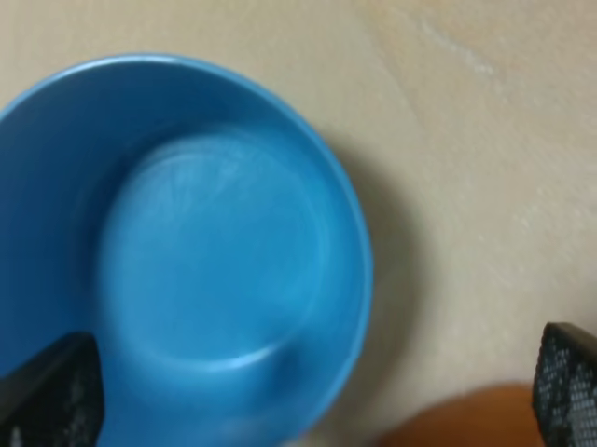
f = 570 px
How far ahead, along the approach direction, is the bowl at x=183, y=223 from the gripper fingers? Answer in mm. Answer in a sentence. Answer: The bowl at x=183, y=223 lies ahead of the gripper tips, along the gripper axis, by 82 millimeters.
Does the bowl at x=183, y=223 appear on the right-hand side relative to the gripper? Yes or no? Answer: No
